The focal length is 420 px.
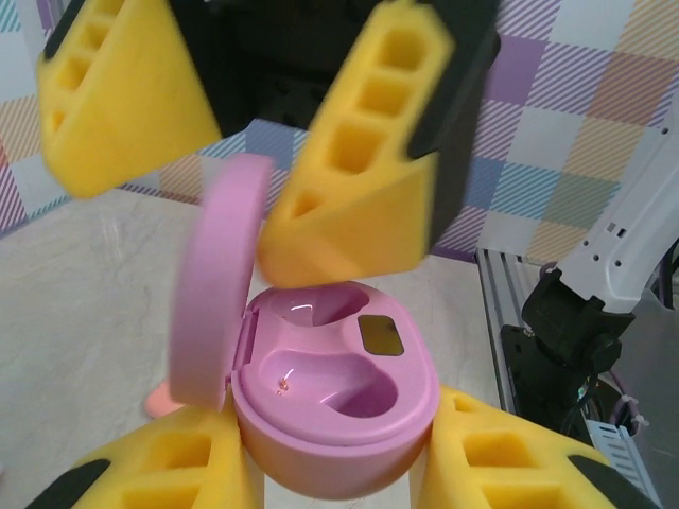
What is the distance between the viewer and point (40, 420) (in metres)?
0.378

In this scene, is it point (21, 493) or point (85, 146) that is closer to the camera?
point (85, 146)

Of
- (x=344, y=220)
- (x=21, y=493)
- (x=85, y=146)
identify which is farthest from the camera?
(x=21, y=493)

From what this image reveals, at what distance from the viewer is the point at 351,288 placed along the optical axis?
10.6 centimetres

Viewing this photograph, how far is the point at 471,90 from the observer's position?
0.079 metres

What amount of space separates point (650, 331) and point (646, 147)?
274mm

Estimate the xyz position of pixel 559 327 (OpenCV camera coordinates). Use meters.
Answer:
(0.219, 0.069, 0.400)

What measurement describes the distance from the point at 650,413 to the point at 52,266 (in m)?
0.778

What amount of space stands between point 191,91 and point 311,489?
0.124 m

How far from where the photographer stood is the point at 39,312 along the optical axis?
1.609 ft

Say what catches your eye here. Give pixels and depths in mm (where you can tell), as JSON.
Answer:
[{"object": "lid", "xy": [218, 281], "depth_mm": 55}, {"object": "purple-pink charging case", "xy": [340, 403]}]

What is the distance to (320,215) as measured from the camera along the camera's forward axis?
77 millimetres

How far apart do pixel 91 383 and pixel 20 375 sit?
2.79 inches

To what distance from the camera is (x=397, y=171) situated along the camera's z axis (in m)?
0.075

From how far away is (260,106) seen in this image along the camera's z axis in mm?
164

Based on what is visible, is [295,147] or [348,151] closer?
[348,151]

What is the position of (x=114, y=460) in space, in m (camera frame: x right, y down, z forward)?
(-0.032, 0.030, 0.061)

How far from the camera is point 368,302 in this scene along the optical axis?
0.102 metres
